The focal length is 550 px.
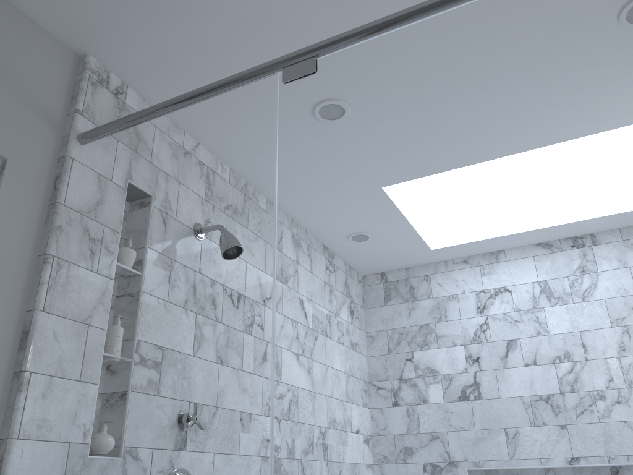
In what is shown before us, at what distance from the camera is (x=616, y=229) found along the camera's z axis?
18.1 ft

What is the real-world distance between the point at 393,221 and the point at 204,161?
212 cm

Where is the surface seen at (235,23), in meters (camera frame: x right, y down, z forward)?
(-0.25, -0.67, 1.73)

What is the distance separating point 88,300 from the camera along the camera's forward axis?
4.77 meters

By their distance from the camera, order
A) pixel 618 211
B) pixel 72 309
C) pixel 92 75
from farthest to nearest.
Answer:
pixel 618 211 → pixel 72 309 → pixel 92 75

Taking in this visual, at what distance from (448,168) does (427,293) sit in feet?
4.53

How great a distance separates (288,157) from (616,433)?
392 cm

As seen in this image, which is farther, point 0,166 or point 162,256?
point 162,256

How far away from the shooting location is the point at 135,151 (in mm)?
5688

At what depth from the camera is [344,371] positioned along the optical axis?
543cm

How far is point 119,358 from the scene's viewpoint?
450cm

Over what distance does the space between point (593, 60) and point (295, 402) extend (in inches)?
159

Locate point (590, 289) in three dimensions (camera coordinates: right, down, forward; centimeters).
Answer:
(265, 50, 530)

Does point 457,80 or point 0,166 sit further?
point 457,80

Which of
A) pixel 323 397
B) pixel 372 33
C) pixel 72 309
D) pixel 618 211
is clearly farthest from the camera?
pixel 618 211

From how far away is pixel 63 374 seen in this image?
4.34 meters

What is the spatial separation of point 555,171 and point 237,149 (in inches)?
135

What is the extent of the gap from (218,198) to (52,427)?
8.60 ft

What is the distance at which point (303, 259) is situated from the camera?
5.85 meters

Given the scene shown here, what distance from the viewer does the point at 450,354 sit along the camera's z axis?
5478mm

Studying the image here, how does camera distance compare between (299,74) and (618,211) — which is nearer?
(299,74)

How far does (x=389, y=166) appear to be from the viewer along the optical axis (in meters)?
5.66

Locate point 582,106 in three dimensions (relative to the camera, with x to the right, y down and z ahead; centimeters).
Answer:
(244, -120, 503)
